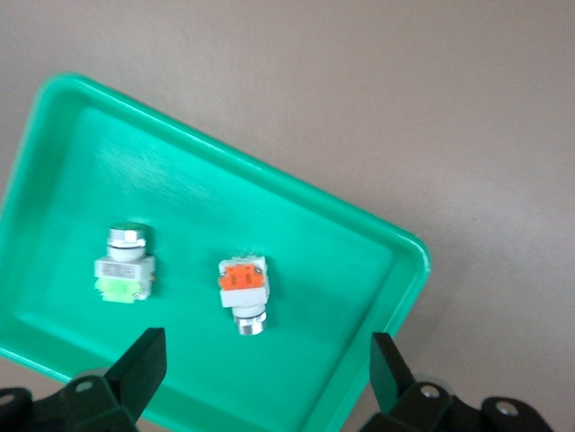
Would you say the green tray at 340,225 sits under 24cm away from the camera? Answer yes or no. no
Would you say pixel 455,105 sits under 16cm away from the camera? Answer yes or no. no
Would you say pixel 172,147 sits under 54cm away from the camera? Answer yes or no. yes
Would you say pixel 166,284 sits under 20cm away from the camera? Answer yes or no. no
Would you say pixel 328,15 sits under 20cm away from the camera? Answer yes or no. no
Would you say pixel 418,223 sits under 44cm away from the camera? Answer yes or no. yes
